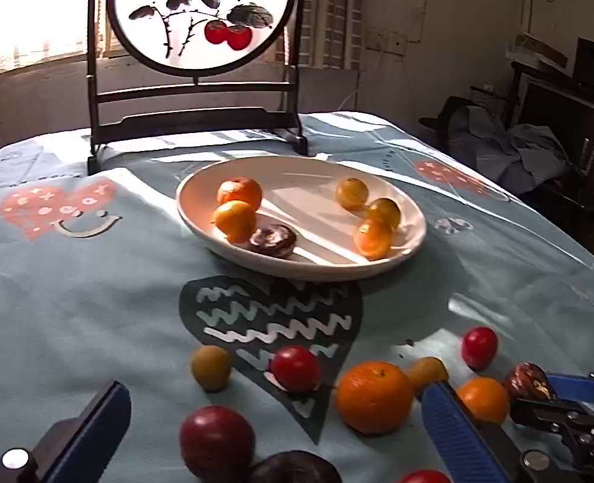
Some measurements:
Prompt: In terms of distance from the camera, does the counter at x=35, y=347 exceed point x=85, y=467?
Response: Yep.

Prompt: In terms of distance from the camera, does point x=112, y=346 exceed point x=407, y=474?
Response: Yep.

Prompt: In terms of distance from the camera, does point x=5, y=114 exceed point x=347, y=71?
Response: Nope.

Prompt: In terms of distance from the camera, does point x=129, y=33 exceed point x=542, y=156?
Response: Nope.

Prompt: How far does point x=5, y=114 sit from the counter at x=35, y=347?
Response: Around 44 in.

